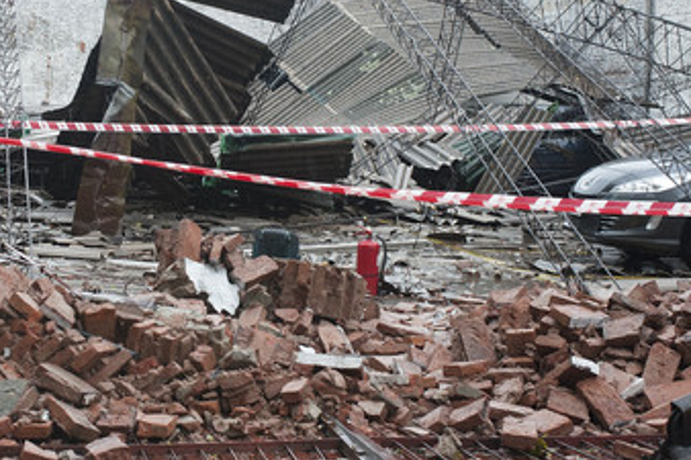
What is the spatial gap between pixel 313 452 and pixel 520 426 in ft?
3.50

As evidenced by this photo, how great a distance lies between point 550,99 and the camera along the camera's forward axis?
1618 centimetres

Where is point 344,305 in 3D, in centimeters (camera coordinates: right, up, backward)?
(-3, -54, -654)

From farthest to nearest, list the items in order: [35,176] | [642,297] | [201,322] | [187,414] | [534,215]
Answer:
[35,176]
[534,215]
[642,297]
[201,322]
[187,414]

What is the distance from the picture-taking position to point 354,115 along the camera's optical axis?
14.6m

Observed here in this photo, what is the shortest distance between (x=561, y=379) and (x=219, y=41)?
8.52 meters

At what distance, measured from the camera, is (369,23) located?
1619 centimetres

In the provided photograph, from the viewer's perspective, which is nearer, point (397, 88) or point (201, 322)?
point (201, 322)

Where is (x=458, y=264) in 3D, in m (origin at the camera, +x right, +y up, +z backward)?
(1.27, -0.37, -10.57)

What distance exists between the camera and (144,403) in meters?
4.55

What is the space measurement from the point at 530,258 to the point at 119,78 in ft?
18.9

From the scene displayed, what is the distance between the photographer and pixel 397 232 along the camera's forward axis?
42.4 ft

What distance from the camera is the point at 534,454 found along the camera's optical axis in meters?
4.74

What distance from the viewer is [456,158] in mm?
15394

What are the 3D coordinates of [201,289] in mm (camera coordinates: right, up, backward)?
(-1087, -444, -6581)

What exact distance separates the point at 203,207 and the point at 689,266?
739 centimetres

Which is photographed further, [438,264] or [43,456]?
[438,264]

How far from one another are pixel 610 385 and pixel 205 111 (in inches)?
361

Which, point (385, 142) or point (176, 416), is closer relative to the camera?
point (176, 416)

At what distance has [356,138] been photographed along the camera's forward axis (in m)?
14.8

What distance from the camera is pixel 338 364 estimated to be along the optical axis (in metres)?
5.30

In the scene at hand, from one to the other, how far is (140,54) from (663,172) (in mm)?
6577

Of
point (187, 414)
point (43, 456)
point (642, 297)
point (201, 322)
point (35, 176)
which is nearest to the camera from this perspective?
point (43, 456)
